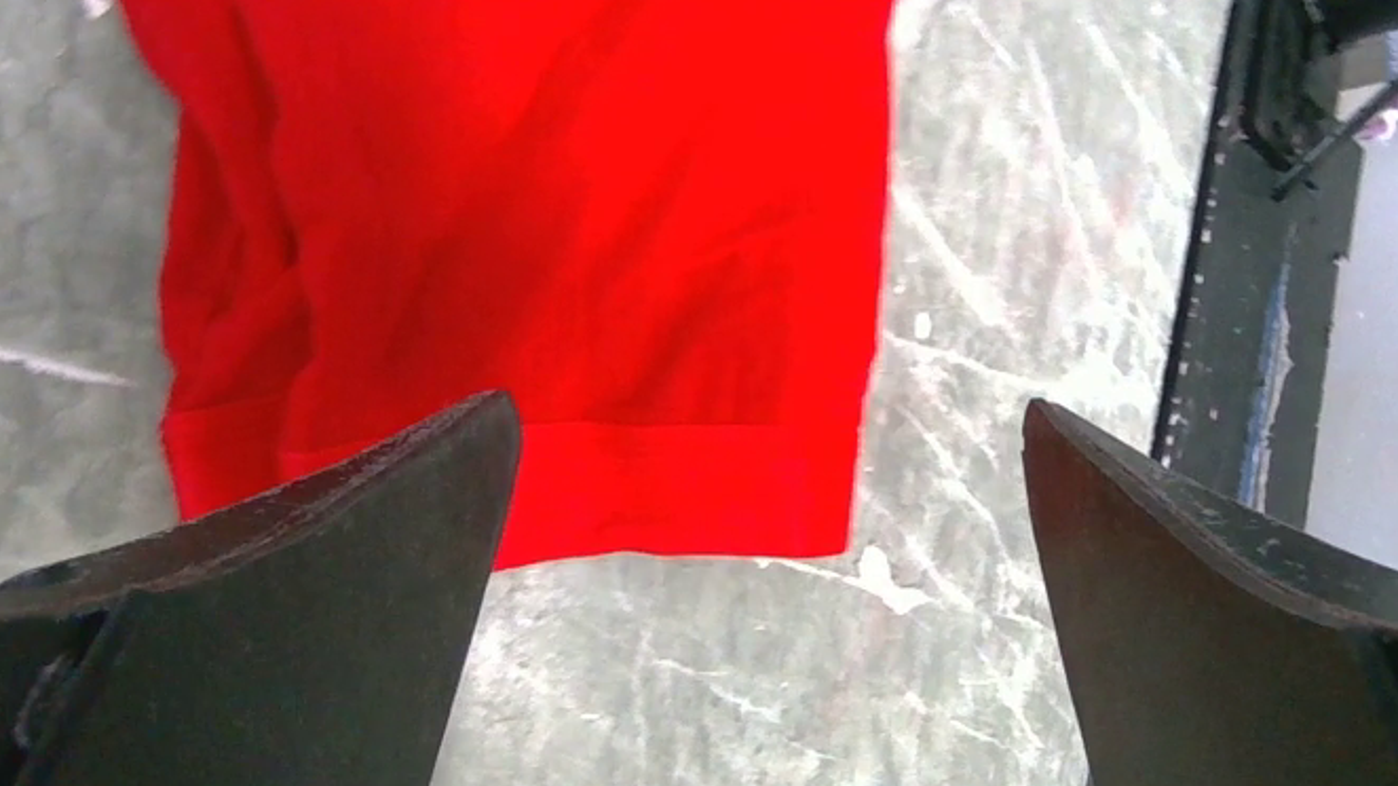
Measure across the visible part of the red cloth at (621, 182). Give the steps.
Physical size ≈ 17.9 cm
Endpoints: (176, 182), (883, 182)
Apparent size = 883 - 176 = 707 px
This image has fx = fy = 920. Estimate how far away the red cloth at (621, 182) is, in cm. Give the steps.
Depth = focal length * physical size / apparent size = 920 * 17.9 / 707 = 23.3 cm
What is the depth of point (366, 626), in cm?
9.9
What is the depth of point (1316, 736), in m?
0.065
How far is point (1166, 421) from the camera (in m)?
0.381
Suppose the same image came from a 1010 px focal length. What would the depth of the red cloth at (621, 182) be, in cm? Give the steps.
Depth = focal length * physical size / apparent size = 1010 * 17.9 / 707 = 25.6 cm
